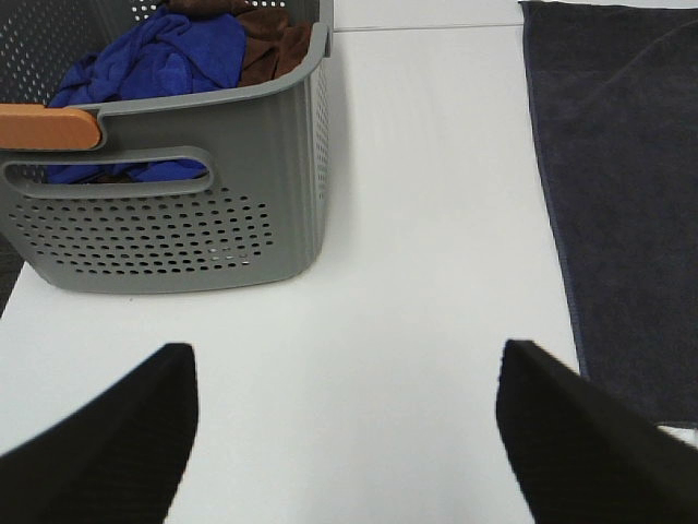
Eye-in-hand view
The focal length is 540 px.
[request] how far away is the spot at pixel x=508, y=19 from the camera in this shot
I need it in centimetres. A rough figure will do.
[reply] ~69 centimetres
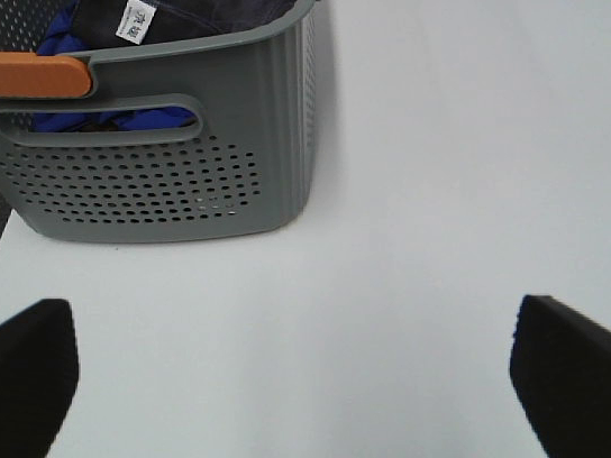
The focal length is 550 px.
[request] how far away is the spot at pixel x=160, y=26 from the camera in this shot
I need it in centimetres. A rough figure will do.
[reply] ~46 centimetres
